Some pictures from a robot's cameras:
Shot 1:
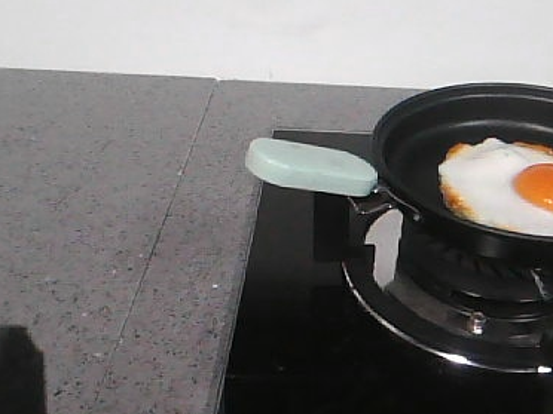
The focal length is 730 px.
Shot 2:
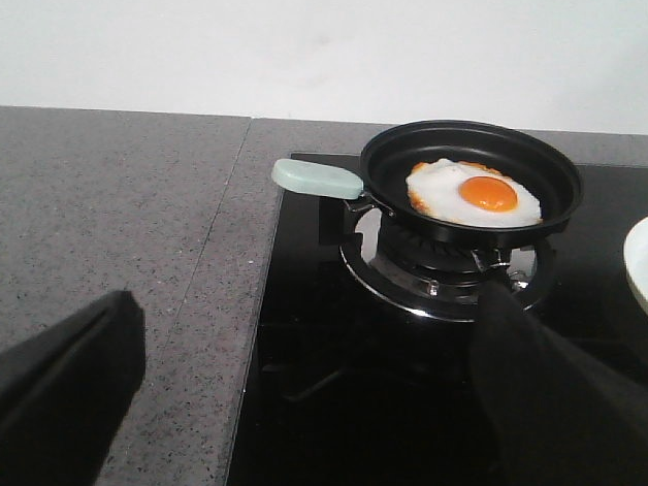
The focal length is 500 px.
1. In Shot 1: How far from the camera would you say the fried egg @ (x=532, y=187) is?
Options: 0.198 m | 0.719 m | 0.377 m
0.377 m
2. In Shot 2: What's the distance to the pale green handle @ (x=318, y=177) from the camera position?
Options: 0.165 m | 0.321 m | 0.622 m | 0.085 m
0.321 m
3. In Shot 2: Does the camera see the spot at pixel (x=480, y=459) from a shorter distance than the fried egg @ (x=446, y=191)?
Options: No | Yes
Yes
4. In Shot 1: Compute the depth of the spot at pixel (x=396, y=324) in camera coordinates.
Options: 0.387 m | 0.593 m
0.387 m
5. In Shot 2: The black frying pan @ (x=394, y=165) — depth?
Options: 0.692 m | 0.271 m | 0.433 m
0.433 m
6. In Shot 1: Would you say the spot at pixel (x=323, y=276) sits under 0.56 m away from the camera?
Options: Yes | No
Yes
